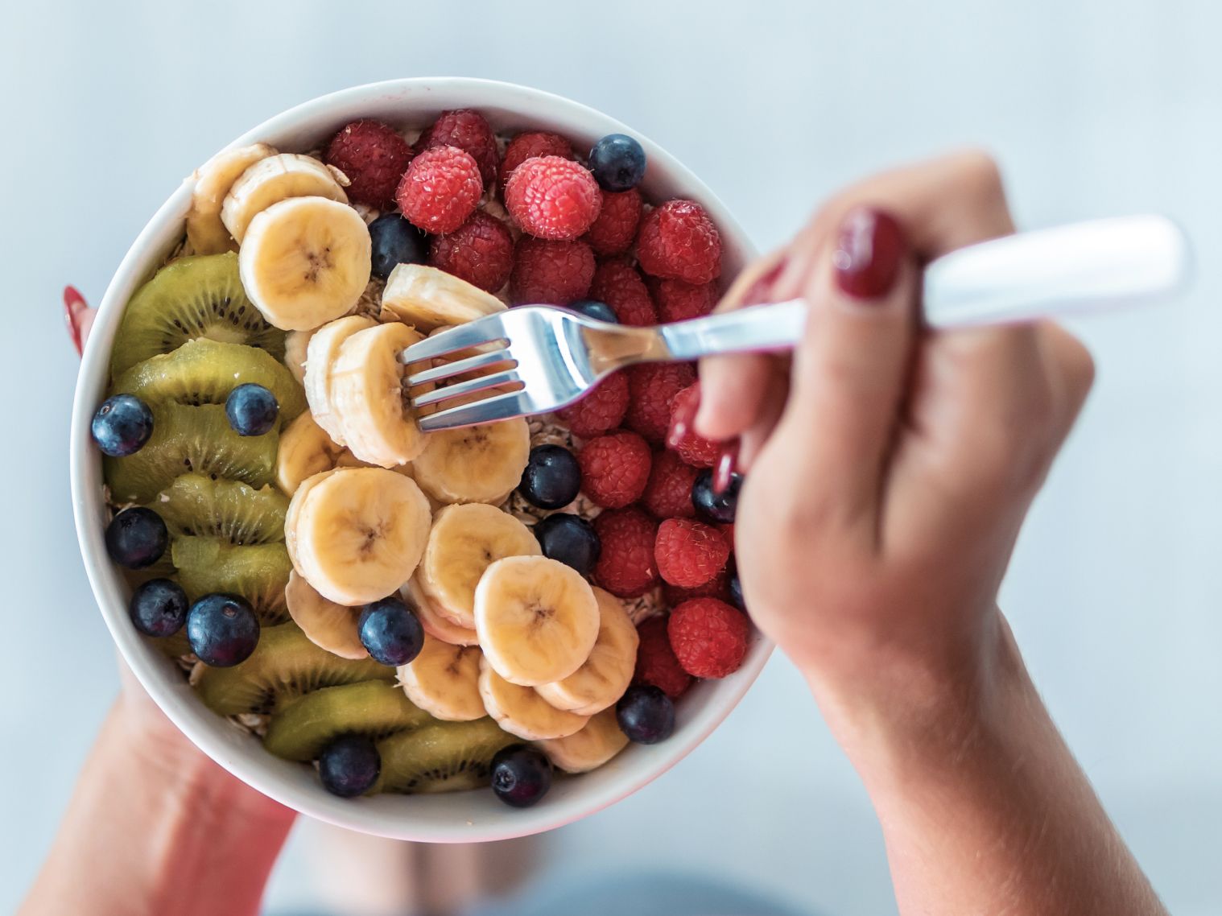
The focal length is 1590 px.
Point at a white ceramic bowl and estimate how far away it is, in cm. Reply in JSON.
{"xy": [169, 677], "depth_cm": 35.6}
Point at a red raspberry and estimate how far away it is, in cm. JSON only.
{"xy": [552, 198], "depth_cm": 35.6}
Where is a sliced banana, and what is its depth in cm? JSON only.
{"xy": [375, 396], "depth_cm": 34.2}
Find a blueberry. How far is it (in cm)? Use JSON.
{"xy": [223, 630], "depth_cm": 34.3}
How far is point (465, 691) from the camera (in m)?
0.369
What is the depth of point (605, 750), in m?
0.376
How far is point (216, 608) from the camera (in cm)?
34.4
